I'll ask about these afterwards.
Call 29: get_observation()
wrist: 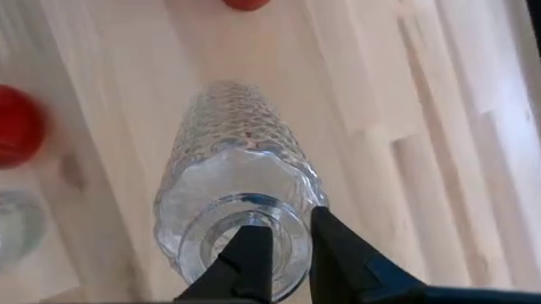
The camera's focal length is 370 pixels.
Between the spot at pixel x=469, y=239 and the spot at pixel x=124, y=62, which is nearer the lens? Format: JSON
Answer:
{"estimate": "spot at pixel x=124, y=62"}
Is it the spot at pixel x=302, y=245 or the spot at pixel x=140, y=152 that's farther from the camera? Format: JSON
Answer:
{"estimate": "spot at pixel x=140, y=152"}
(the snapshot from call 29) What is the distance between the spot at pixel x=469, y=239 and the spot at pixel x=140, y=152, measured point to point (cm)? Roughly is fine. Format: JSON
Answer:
{"estimate_cm": 34}
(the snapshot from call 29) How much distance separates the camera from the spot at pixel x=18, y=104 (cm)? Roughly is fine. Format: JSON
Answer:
{"estimate_cm": 28}
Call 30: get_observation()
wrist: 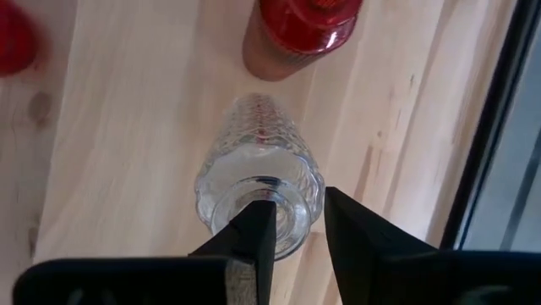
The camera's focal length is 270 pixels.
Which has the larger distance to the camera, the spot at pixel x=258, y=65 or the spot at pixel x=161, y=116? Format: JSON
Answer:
{"estimate": "spot at pixel x=161, y=116"}
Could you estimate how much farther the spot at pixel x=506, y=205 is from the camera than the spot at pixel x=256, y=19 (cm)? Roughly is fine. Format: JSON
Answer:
{"estimate_cm": 22}
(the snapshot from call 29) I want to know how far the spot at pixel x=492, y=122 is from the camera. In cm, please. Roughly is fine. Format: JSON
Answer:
{"estimate_cm": 39}
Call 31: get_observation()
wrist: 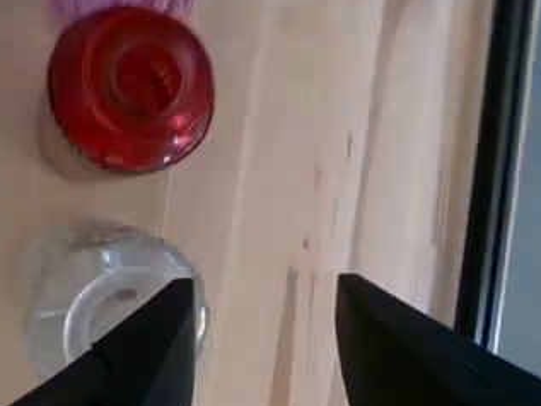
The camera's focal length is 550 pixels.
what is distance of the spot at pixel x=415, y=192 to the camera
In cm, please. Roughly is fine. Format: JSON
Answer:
{"estimate_cm": 40}
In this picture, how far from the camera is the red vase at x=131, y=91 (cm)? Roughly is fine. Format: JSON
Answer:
{"estimate_cm": 14}
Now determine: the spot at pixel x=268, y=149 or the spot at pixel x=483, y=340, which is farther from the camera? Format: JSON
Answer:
{"estimate": "spot at pixel x=483, y=340"}
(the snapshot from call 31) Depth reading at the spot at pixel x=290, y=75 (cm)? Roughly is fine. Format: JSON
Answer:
{"estimate_cm": 36}
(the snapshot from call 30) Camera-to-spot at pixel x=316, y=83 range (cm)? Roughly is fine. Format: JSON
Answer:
{"estimate_cm": 30}
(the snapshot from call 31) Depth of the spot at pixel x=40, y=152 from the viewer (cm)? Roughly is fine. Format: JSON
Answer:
{"estimate_cm": 25}
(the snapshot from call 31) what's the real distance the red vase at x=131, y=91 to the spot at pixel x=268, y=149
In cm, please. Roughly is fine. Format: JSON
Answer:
{"estimate_cm": 21}
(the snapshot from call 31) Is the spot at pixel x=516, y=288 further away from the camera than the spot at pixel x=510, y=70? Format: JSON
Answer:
{"estimate": true}
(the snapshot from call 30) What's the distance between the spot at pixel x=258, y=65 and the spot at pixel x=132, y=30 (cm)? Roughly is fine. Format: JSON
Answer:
{"estimate_cm": 11}
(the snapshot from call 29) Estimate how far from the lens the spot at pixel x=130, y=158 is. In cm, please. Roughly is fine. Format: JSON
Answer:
{"estimate_cm": 28}
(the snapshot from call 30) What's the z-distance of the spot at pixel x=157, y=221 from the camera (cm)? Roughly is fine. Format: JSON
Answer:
{"estimate_cm": 24}
